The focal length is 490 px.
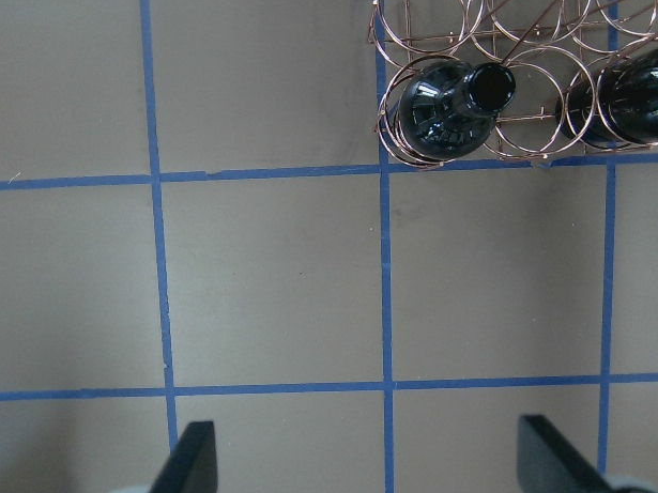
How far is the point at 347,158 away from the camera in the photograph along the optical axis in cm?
52.4

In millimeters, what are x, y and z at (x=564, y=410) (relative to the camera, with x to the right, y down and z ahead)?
(262, 183, 551)

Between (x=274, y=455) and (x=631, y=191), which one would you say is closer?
(x=631, y=191)

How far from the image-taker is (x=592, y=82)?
1.341 feet

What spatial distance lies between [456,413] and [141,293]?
0.374 meters

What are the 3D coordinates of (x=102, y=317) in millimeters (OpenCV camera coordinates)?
(-252, 79, 551)

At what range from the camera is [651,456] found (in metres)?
0.555

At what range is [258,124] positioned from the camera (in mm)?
521

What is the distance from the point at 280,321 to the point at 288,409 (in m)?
0.102

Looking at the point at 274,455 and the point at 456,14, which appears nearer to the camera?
the point at 456,14

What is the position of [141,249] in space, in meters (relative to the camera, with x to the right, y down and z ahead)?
(-0.204, 0.003, 0.541)

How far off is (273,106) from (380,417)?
1.185 ft

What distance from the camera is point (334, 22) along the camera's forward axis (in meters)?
0.507

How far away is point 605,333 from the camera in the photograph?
0.539 metres

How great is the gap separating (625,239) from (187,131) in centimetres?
48.1

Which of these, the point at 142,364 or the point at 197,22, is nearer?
the point at 197,22

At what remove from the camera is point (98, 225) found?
0.538m

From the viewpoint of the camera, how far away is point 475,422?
0.555m

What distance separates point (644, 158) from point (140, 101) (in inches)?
21.02

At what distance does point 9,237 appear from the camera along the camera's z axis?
1.781ft

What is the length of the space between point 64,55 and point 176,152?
0.153 meters
